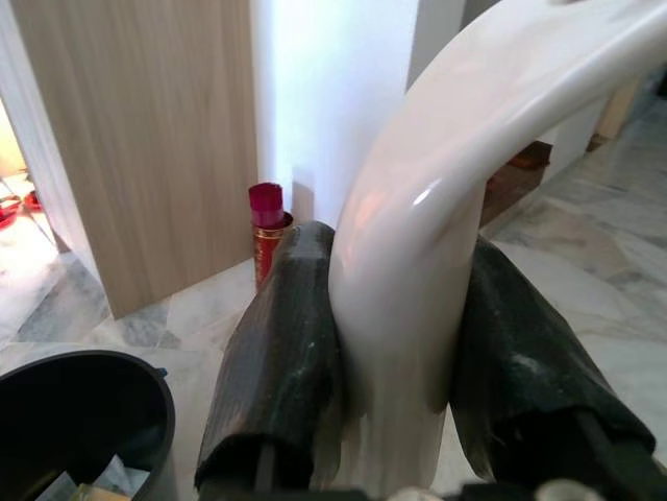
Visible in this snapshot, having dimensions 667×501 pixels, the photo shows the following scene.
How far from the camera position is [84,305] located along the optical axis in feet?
3.455

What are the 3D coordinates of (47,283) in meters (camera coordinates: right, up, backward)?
(-0.773, -0.098, -1.116)

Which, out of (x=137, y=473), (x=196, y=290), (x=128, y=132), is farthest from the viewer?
(x=196, y=290)

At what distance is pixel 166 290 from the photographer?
42.64 inches

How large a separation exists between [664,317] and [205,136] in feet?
4.264

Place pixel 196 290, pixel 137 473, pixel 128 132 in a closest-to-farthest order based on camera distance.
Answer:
1. pixel 137 473
2. pixel 128 132
3. pixel 196 290

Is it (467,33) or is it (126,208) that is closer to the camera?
(467,33)

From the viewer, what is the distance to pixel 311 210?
105.0 centimetres

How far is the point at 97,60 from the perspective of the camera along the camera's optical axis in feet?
2.578

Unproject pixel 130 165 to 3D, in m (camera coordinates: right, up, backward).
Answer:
(-0.440, 0.175, -0.896)

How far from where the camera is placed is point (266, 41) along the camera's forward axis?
3.128ft

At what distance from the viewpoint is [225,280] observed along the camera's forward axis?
3.813 ft

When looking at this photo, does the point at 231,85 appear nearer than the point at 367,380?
No

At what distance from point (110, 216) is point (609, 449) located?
3.291ft

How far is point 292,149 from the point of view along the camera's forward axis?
1.019m

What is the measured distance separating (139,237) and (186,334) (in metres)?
0.252

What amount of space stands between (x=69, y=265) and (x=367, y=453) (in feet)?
4.407

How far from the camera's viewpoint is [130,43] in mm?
812

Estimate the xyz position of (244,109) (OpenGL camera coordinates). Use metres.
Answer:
(-0.225, 0.342, -1.036)

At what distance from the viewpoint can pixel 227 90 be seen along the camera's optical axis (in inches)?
38.70

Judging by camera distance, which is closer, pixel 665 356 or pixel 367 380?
pixel 367 380

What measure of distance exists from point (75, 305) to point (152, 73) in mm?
609

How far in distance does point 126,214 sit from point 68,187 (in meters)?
0.122
